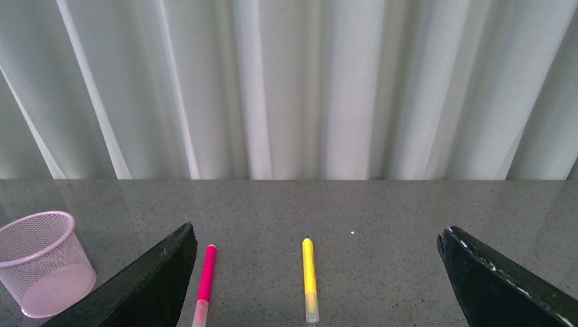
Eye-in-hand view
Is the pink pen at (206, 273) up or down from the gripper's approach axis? down
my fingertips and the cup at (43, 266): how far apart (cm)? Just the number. 39.8
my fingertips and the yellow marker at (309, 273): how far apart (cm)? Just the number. 35.8
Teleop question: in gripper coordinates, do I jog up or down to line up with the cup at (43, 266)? down
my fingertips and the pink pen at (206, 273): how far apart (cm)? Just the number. 38.1
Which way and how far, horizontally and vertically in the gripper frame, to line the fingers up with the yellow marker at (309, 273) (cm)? 2.0 to the right, then 27.4 down
